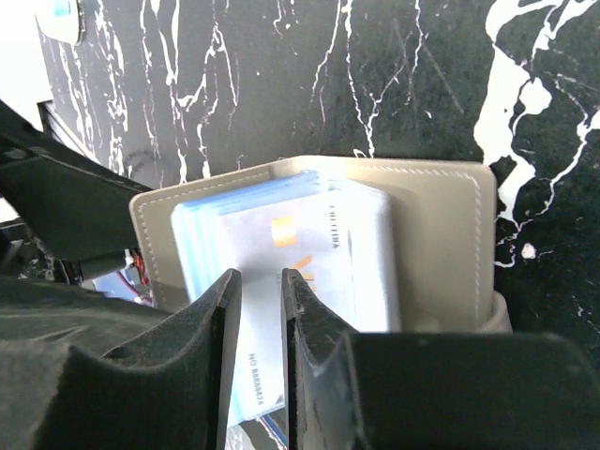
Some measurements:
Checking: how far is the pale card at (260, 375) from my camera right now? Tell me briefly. Roughly 17.4 centimetres.
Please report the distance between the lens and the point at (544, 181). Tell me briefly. The depth is 11.3 centimetres.
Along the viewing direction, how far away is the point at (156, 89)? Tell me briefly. It's 27.9 centimetres away.
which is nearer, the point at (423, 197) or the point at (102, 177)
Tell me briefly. Looks like the point at (423, 197).
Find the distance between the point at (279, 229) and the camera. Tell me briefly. Somewhere near 15.3 centimetres.
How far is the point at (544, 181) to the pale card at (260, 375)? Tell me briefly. About 12.9 centimetres.
